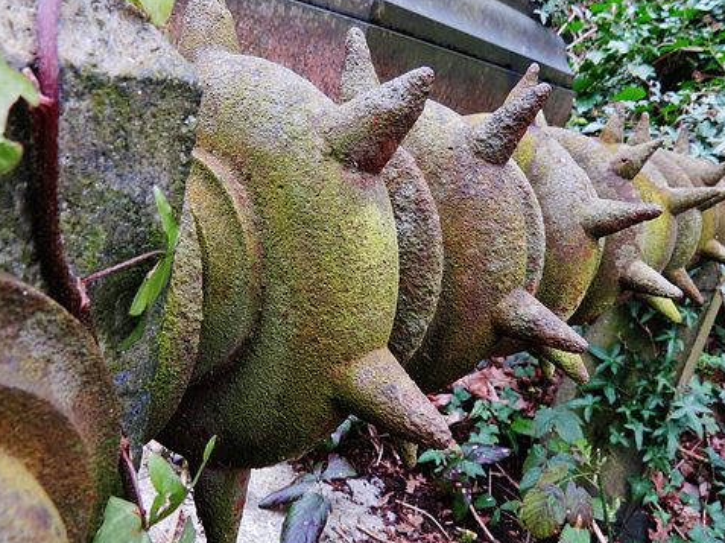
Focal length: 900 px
Pick the nearer of the spiked stone sculpture and the ivy leaf seen at 157,273. Answer: ivy leaf
Pick the nearer of the red plant stem and the pointed stone cone seen at 391,400. Answer: red plant stem
Tell me how wide the pointed stone cone seen at 391,400 is. Give it in inches. Answer: 1.0
What is the longest dimension of the pointed stone cone seen at 391,400? Give it in inches. Answer: 2.1
Roughly how long would you say the ivy leaf seen at 157,273 is? Give it in inches. Answer: 2.0
